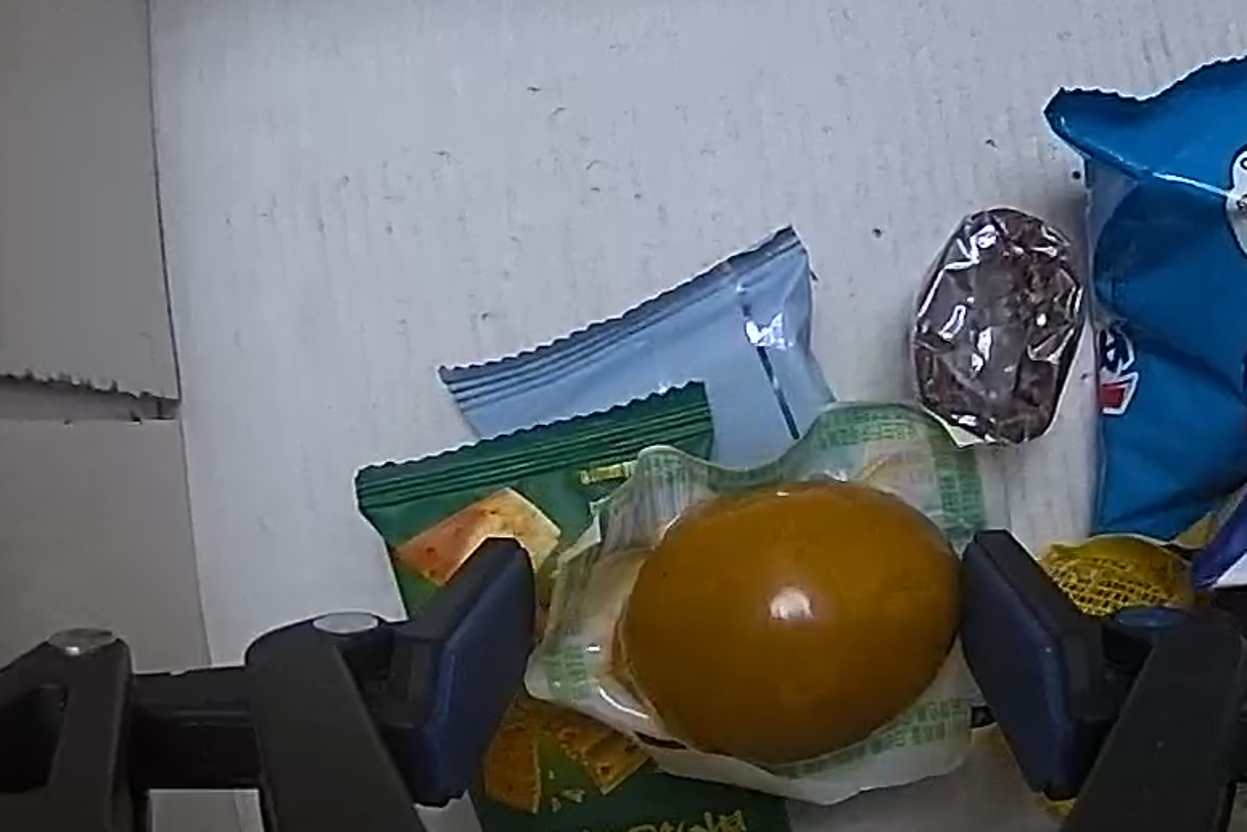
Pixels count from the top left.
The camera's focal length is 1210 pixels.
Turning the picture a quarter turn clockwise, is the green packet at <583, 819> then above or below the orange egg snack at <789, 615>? Above.
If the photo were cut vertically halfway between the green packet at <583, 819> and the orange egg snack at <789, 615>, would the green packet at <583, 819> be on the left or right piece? Left.
